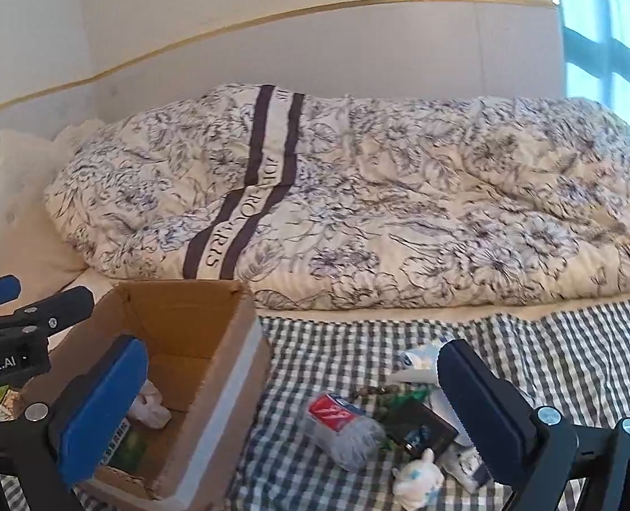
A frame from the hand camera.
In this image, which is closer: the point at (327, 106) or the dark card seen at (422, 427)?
the dark card seen at (422, 427)
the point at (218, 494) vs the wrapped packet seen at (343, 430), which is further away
the wrapped packet seen at (343, 430)
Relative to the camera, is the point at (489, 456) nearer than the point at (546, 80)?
yep
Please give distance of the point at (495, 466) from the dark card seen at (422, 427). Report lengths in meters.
around 0.284 m
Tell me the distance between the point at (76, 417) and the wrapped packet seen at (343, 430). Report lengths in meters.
around 0.314 m
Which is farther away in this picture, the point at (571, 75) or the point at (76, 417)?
the point at (571, 75)
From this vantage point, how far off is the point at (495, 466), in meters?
around 0.069 m
